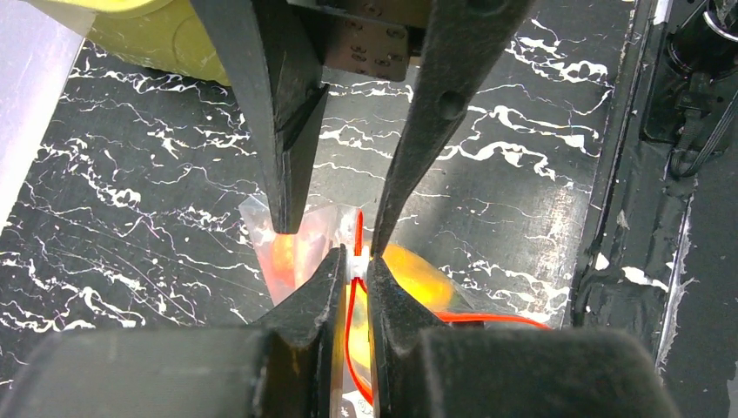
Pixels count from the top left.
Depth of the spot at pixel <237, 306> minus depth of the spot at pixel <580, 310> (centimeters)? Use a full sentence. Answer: With the spot at pixel <580, 310> set to zero depth, the spot at pixel <237, 306> sits at 7.1cm.
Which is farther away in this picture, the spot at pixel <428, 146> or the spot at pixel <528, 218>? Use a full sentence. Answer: Between the spot at pixel <528, 218> and the spot at pixel <428, 146>, the one that lies farther from the camera is the spot at pixel <528, 218>.
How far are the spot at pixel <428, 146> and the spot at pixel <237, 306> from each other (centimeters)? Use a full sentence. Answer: A straight line from the spot at pixel <428, 146> to the spot at pixel <237, 306> would be 36.1cm long.
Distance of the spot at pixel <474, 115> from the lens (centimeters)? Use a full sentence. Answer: The spot at pixel <474, 115> sits 40.2cm from the camera.
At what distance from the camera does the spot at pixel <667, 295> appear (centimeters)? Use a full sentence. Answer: Seen from the camera, the spot at pixel <667, 295> lies at a depth of 33.3cm.
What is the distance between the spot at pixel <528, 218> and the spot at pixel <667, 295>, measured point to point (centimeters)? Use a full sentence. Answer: The distance from the spot at pixel <528, 218> to the spot at pixel <667, 295> is 13.4cm.
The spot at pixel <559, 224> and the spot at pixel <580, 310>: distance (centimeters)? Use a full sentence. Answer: Taking depth into account, the spot at pixel <559, 224> and the spot at pixel <580, 310> are 8.2cm apart.
